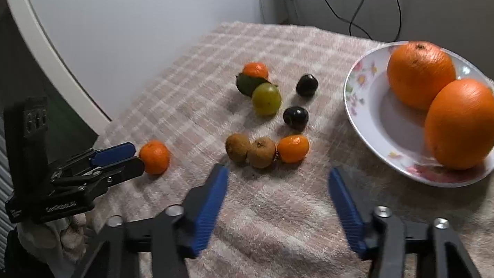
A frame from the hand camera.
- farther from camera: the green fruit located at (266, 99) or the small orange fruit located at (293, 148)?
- the green fruit
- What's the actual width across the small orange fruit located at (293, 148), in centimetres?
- 3.0cm
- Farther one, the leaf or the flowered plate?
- the leaf
